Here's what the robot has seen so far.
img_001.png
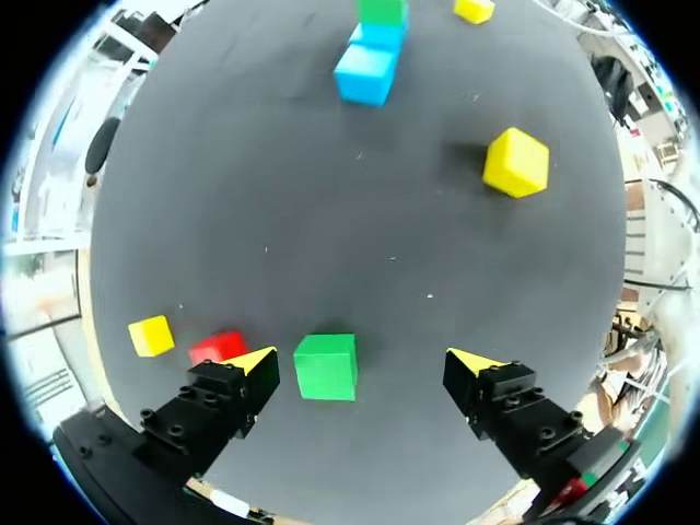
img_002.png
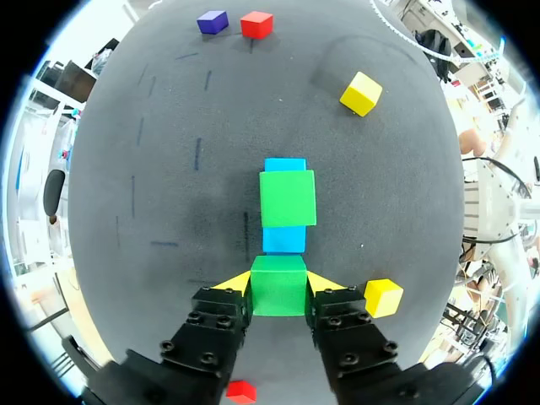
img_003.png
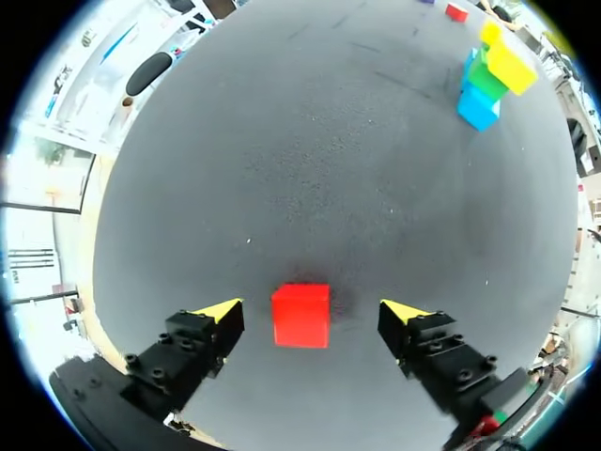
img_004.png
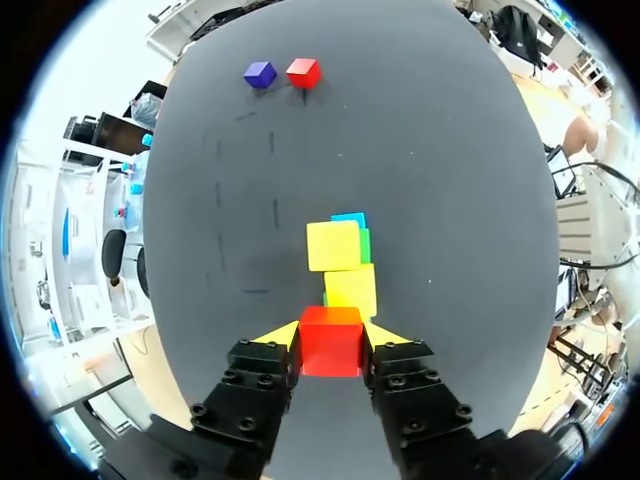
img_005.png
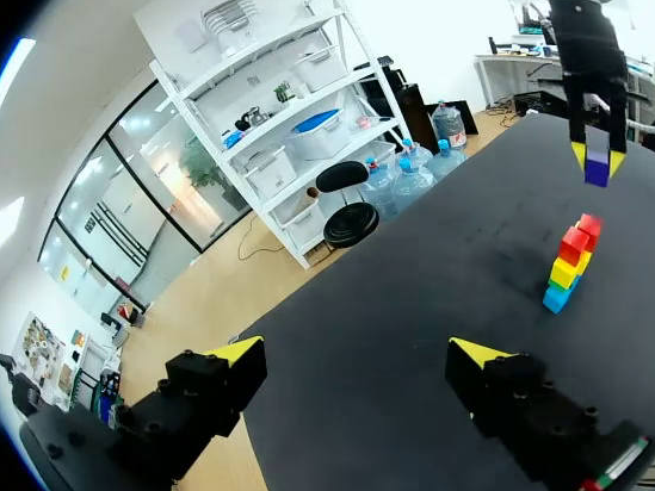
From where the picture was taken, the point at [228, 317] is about 1930 mm away.
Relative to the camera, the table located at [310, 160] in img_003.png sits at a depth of 130 mm.
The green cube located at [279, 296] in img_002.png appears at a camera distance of 93 mm.
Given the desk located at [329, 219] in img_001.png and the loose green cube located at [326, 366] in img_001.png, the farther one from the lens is the desk.
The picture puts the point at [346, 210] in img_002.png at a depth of 157 mm.
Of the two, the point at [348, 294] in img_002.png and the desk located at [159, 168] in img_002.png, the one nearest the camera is the point at [348, 294] in img_002.png.
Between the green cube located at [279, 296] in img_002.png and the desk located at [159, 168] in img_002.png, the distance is 161 mm.
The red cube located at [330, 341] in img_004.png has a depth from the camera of 96 mm.
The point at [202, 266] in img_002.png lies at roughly 151 mm from the camera.
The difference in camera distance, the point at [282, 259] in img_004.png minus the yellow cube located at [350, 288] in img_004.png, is 102 mm.
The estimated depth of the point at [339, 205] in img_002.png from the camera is 156 mm.
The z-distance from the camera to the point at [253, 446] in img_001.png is 152 mm.
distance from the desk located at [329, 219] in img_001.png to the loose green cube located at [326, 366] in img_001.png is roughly 83 mm
